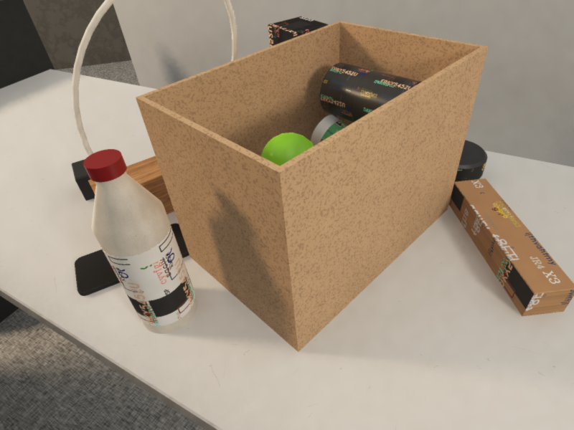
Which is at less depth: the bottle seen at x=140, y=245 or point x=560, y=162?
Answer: The bottle seen at x=140, y=245.
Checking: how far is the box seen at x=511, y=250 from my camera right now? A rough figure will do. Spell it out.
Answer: Four hundred twenty-six millimetres.
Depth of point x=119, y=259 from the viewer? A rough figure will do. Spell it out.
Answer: Three hundred forty-seven millimetres.
